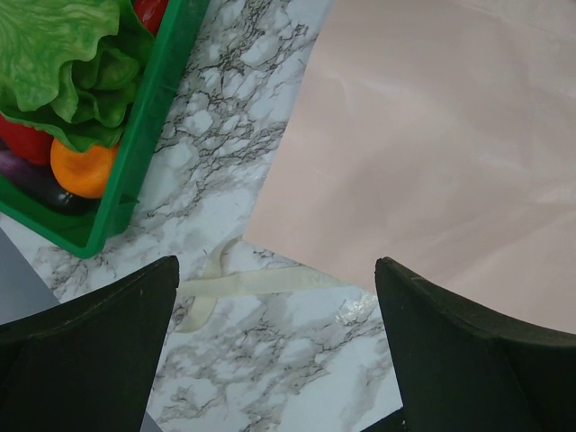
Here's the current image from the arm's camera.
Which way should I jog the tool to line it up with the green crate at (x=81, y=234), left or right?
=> Left.
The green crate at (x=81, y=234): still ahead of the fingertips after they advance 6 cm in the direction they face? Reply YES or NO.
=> YES.
